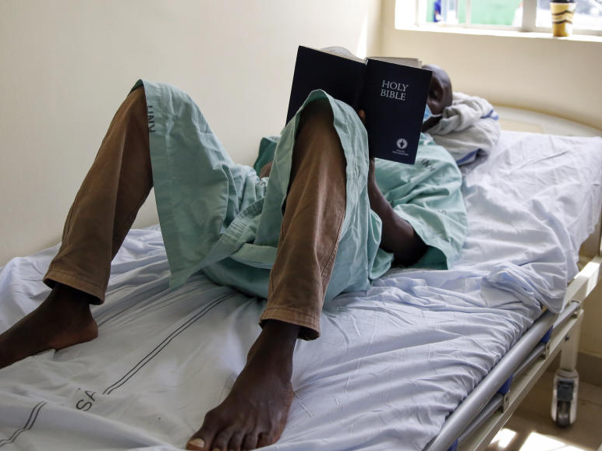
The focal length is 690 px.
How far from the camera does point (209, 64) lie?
206cm

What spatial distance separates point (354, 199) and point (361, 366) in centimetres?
29

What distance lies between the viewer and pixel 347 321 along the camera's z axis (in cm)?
130

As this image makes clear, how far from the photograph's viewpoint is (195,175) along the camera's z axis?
4.47 feet

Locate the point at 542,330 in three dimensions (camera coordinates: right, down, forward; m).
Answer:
(0.50, 0.22, 1.46)

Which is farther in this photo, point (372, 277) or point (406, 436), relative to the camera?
point (372, 277)

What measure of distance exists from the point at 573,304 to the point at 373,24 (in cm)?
142

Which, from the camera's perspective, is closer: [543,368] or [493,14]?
[543,368]

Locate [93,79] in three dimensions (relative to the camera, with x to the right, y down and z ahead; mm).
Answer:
(-528, -373, 1734)

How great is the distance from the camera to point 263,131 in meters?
2.32

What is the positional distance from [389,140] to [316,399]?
1.77 feet

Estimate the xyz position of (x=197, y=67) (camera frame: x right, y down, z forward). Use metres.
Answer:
(-0.30, -0.47, 2.02)

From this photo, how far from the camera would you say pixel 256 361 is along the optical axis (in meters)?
1.06

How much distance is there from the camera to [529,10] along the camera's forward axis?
244cm

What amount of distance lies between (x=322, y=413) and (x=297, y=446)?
11 centimetres

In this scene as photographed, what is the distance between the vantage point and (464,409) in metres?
1.12

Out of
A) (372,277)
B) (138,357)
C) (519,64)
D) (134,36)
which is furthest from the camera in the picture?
(519,64)

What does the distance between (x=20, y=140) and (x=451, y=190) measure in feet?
3.51

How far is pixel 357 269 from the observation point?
1.36m

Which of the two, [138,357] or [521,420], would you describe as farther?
[521,420]

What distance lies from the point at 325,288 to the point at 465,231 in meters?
0.67

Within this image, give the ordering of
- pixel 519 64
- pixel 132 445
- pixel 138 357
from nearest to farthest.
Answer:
pixel 132 445 → pixel 138 357 → pixel 519 64

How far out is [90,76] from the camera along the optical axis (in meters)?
1.72
